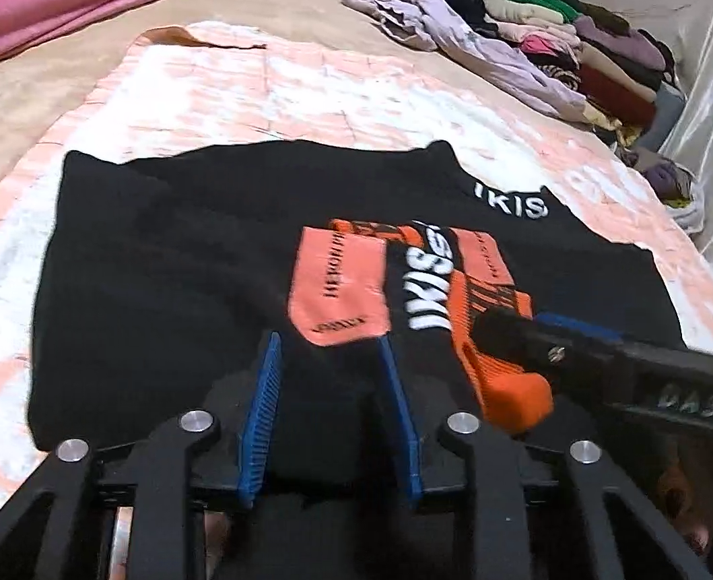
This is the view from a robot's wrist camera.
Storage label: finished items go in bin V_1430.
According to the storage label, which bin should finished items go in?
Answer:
Finished items should go in bin V_1430.
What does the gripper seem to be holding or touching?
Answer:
A black garment
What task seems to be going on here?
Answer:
Folding clothes
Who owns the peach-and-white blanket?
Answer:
Can't tell from the photo
Can you estimate how far the spot at (188, 432) is from the black sweater at (172, 283)? A rough figure will do.
Answer:
10 cm
